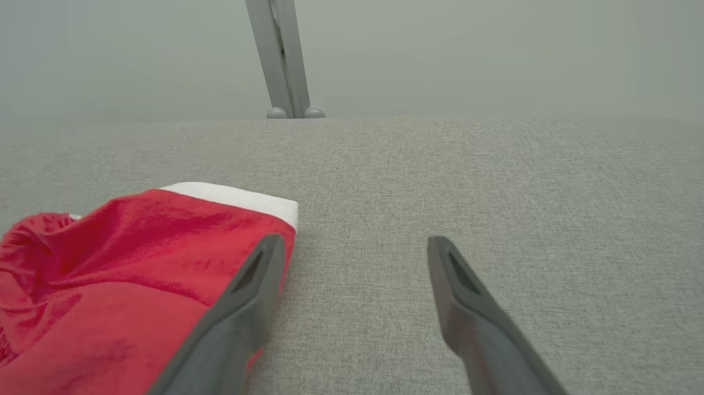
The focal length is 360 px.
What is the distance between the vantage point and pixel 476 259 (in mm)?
227

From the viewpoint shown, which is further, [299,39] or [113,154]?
[299,39]

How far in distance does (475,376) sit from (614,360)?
153 millimetres

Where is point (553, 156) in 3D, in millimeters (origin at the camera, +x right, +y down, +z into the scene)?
(170, -35, 312)

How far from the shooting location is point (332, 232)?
0.249 meters

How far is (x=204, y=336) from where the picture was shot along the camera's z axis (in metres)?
0.070

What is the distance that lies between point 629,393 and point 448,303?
0.493 ft

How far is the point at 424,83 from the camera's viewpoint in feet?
2.153

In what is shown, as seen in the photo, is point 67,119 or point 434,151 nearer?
point 434,151

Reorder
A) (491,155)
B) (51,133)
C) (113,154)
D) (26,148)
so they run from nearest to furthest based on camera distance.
1. (491,155)
2. (113,154)
3. (26,148)
4. (51,133)

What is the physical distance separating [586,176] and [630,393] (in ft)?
0.555

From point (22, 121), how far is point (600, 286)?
41.26 inches

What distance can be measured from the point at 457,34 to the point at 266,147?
0.416 m

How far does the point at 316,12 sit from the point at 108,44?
1.270ft

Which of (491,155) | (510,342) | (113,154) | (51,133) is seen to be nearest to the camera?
(510,342)

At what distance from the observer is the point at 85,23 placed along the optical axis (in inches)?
24.57

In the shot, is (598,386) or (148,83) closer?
(598,386)

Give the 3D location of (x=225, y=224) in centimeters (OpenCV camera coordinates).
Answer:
(-7.1, 1.5, 19.9)

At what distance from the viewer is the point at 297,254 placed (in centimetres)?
23.6

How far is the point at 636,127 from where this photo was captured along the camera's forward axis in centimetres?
35.4

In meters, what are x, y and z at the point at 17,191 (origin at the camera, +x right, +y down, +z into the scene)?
(-0.311, -0.006, 0.319)

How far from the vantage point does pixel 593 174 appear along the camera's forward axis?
288 mm

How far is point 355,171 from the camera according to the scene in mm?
306
